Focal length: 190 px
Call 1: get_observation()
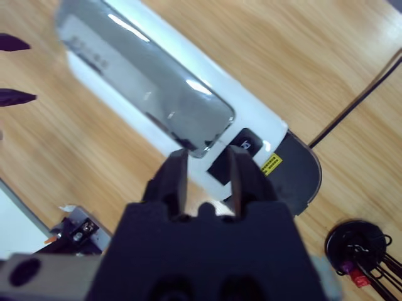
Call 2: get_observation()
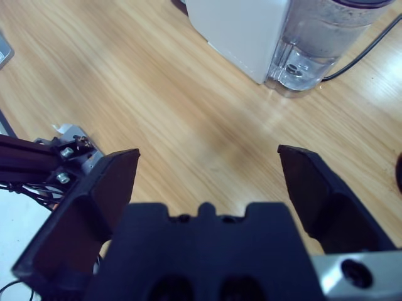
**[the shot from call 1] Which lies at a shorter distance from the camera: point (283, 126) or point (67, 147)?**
Point (283, 126)

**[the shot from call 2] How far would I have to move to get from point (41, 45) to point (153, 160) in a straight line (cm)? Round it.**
About 37 cm

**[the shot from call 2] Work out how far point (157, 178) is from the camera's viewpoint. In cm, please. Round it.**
About 31 cm

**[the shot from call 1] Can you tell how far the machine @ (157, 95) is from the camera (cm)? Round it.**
About 15 cm

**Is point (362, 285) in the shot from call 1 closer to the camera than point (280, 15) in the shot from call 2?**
No

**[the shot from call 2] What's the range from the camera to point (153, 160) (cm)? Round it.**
About 31 cm

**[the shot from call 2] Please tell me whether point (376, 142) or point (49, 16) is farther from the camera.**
Point (49, 16)

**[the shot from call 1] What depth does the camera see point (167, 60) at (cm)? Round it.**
About 15 cm

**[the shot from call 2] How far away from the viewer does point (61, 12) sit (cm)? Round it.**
About 39 cm

